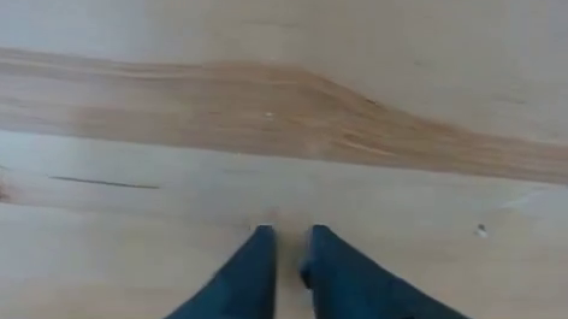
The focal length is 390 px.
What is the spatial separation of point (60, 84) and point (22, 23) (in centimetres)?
1.4

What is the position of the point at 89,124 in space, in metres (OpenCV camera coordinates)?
(-0.043, -0.008, 0.084)

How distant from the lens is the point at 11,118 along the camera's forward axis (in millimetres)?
82

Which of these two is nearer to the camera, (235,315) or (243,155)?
(235,315)

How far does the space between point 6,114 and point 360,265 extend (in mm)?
83

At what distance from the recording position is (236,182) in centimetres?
9.3

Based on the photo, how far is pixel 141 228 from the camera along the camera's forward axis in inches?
3.63

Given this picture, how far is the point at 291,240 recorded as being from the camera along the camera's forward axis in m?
0.098

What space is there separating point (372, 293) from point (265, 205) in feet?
0.119

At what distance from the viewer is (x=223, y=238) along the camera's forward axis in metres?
0.096

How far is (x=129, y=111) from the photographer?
8.5 centimetres

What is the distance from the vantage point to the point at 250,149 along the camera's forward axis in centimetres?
9.2

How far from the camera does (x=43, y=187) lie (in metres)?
0.086

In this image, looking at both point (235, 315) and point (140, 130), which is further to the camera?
point (140, 130)

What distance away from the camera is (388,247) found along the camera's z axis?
10.3cm

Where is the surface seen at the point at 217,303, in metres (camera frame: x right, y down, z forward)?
(-0.011, 0.024, 0.062)

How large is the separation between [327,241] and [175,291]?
0.042 metres

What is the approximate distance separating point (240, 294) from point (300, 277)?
38 millimetres

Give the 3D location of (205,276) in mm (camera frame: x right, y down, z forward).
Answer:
(-20, 30, 97)

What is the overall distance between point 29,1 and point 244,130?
0.051 m
